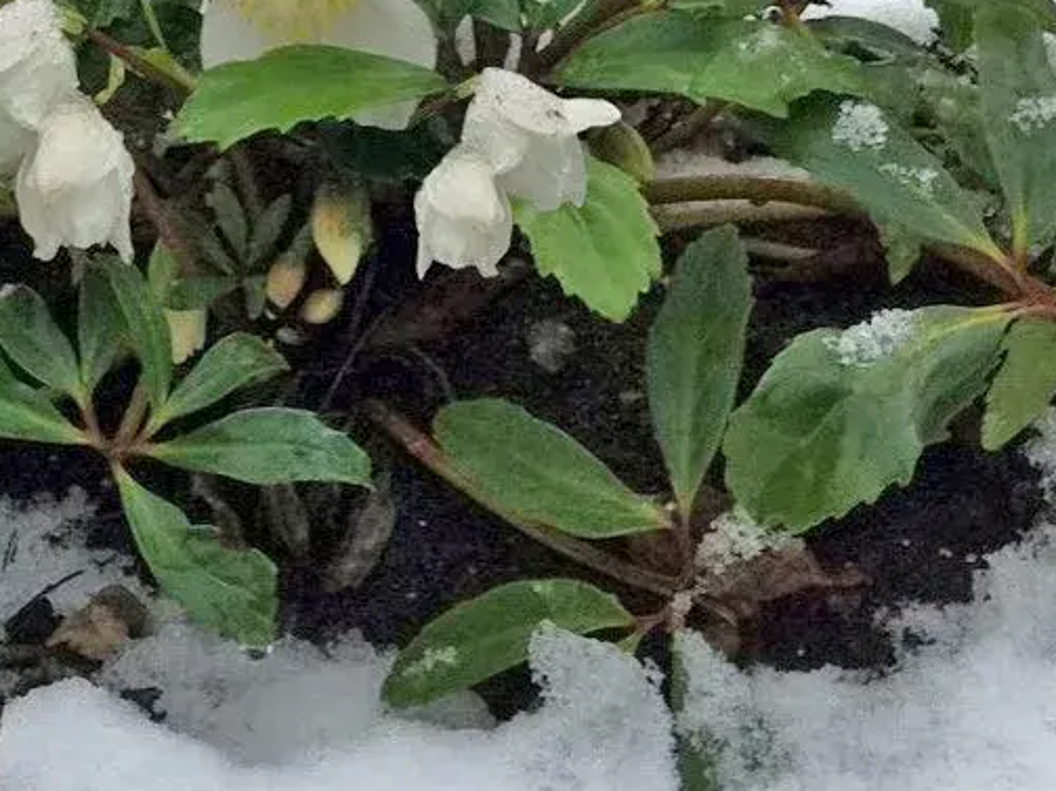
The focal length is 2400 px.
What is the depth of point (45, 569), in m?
0.604
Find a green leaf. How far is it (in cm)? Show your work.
Location: (712, 61)
Endpoints: (572, 55), (866, 76)
Size in pixels = sqrt((866 - 572)^2 + (76 - 55)^2) = 295 px
Real size ≈ 6.8 cm
Distance from the camera = focal length * real size / size in pixels = 2400 * 6.8 / 295 = 55.3 cm
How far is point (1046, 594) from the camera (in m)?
0.561
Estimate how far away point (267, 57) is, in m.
0.533
